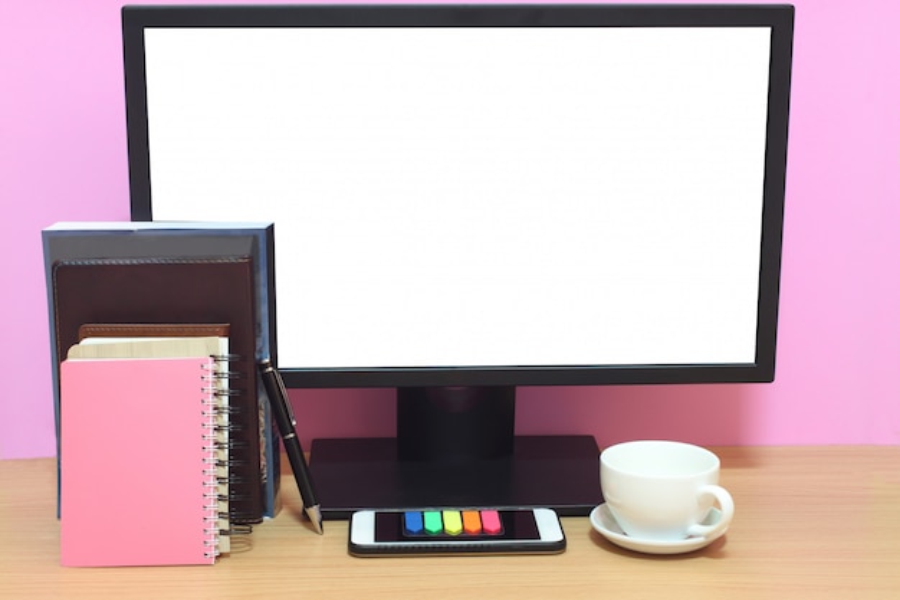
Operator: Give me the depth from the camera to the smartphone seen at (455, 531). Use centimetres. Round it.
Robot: 112cm.
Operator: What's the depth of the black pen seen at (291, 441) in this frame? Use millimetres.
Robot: 1142mm.
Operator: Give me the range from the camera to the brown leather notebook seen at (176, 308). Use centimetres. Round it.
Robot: 111cm.
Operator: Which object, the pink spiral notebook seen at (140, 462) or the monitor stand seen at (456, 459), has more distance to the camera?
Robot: The monitor stand.
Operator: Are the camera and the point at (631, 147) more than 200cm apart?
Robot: No.
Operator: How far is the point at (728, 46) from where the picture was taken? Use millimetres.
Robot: 1163mm.
